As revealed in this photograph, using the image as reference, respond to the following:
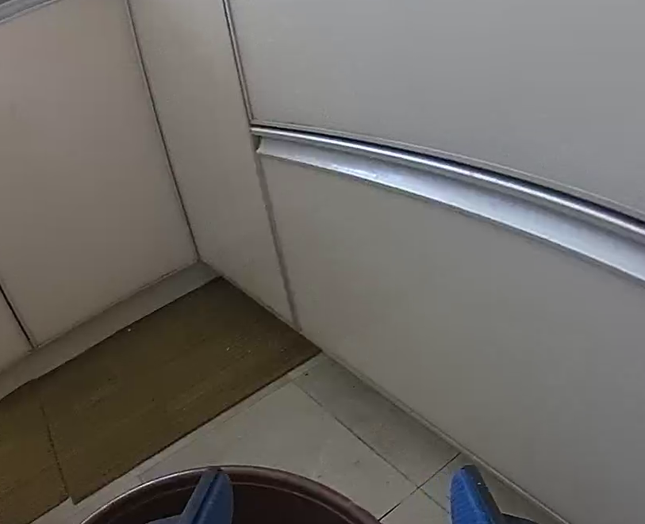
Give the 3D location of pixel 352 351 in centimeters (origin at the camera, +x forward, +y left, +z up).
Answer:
(62.6, -3.9, -11.6)

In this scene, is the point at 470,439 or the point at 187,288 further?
the point at 187,288

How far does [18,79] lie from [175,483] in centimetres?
76.0

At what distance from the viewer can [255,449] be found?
65.7cm

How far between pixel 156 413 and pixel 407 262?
52.7 centimetres

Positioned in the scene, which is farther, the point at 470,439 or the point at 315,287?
the point at 315,287

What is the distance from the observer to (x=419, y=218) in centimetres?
41.3

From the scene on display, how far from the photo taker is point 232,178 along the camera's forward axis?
70.4 cm

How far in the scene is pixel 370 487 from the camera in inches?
22.49

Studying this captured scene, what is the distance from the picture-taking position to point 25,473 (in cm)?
66.9

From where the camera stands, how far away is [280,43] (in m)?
0.469

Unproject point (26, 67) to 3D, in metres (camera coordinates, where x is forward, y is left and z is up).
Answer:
(0.694, 0.508, 0.364)

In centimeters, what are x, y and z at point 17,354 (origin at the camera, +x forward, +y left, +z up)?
(82.9, 61.0, -15.5)

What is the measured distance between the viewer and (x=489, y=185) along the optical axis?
333 mm

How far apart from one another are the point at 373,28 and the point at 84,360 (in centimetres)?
85.9

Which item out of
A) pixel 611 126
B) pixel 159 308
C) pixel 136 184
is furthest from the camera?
pixel 159 308

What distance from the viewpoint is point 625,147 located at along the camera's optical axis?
0.235 metres

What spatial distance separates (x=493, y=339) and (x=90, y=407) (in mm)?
722

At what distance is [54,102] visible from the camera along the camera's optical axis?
747 millimetres

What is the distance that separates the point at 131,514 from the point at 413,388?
34.9cm

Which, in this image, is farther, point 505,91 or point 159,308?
point 159,308

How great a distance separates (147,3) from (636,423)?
855 mm

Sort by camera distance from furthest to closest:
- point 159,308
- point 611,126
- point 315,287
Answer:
point 159,308 → point 315,287 → point 611,126
